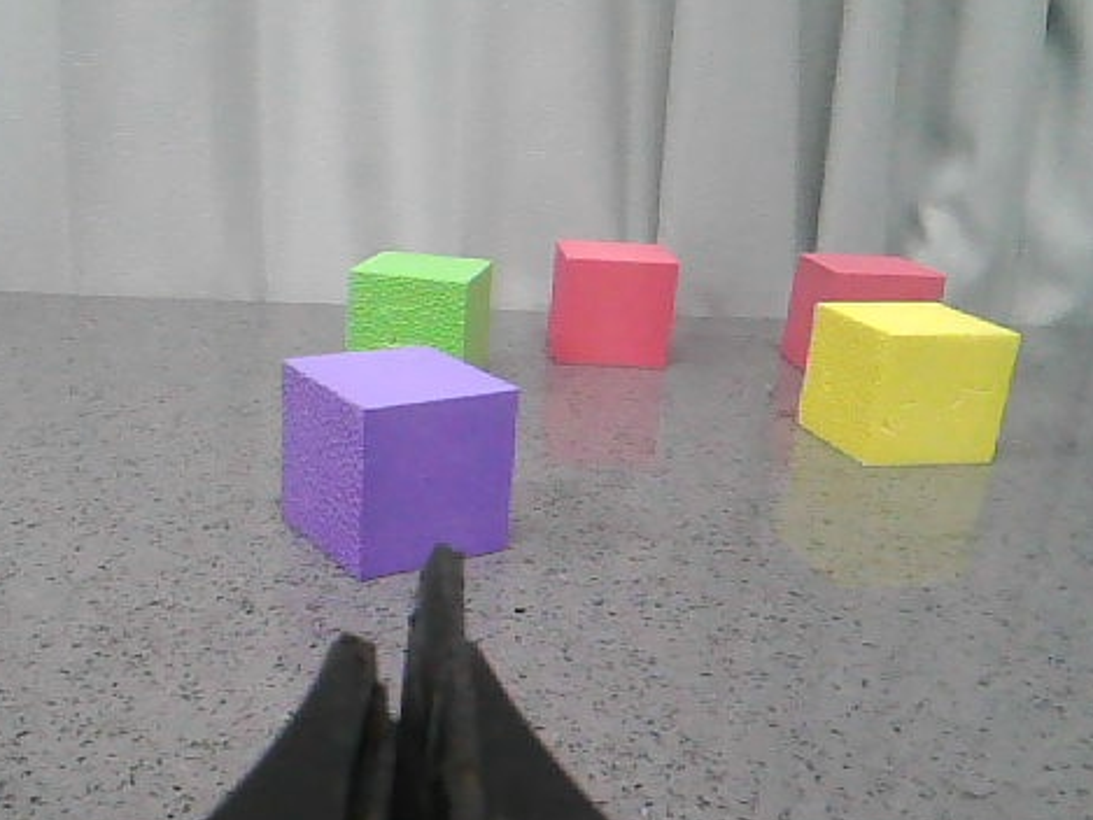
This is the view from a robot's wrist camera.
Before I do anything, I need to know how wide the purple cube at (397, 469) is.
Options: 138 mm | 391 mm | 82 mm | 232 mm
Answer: 82 mm
